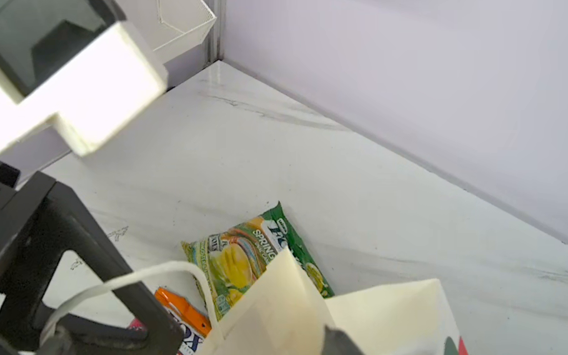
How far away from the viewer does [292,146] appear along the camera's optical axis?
2.362 ft

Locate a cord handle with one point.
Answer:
(169, 265)

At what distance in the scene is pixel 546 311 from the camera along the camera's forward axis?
59.1 centimetres

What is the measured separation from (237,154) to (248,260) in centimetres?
21.3

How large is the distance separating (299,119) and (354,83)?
10.8 centimetres

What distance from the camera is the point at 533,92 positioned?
23.87 inches

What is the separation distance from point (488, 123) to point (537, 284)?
0.196 m

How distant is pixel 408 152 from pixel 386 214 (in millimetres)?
151

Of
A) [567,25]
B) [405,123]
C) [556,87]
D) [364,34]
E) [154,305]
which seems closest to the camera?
[154,305]

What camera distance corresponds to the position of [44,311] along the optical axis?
17.2 cm

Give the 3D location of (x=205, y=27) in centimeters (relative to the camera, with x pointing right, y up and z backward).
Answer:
(-11.8, 21.0, -60.1)

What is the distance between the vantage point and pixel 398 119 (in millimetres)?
736

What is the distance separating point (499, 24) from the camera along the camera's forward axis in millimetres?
583

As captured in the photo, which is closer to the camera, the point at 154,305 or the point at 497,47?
the point at 154,305

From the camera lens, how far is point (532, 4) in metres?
0.551

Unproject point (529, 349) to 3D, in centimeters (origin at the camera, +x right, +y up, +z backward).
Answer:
(25.3, -16.7, -55.7)

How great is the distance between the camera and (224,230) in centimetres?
59.4

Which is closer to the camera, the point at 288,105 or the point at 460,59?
the point at 460,59
